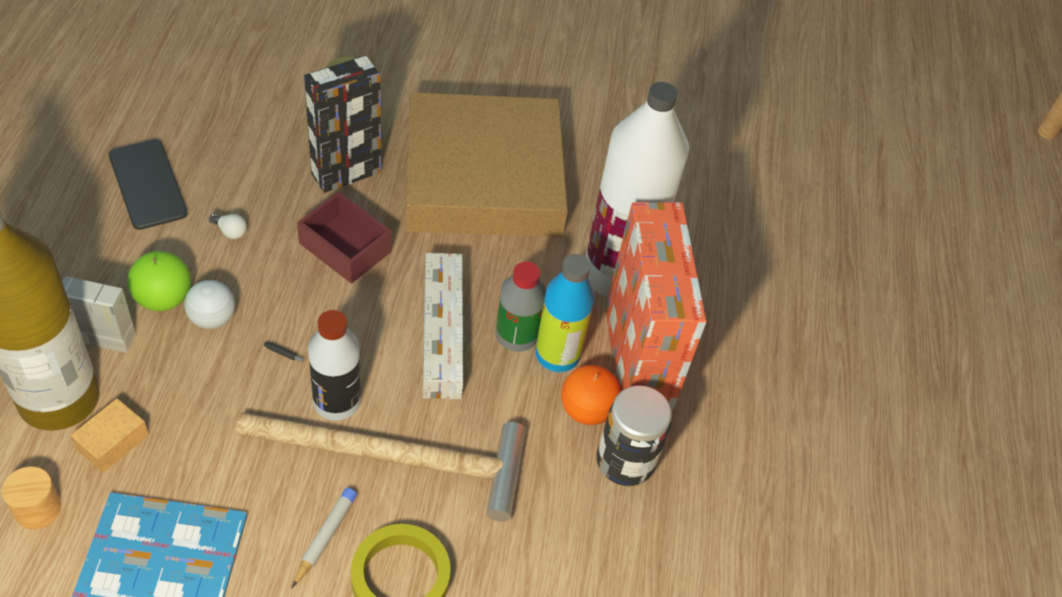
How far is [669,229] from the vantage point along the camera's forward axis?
1.283 metres

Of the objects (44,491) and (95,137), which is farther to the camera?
(95,137)

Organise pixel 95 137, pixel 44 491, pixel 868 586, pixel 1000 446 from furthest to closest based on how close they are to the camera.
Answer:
pixel 95 137
pixel 1000 446
pixel 868 586
pixel 44 491

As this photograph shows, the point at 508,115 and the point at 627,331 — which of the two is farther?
the point at 508,115

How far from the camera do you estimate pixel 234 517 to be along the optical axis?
123.3 cm

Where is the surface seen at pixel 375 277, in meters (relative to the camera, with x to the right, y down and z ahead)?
(-0.192, -0.026, 1.452)

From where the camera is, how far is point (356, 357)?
1257mm

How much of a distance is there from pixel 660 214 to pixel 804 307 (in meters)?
0.302

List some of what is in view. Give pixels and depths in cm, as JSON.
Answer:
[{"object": "box", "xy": [655, 301], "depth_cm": 122.2}]

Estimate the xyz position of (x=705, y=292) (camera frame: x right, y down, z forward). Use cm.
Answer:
(22.1, -0.8, 149.1)

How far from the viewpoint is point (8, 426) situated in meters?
1.281

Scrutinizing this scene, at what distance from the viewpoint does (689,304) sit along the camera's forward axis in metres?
1.223

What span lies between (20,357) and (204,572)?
0.927 feet

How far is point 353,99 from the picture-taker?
142.5 cm

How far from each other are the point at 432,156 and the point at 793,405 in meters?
0.550

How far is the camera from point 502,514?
125.7 cm

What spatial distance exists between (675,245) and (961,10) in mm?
913

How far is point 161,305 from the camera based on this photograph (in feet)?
4.455
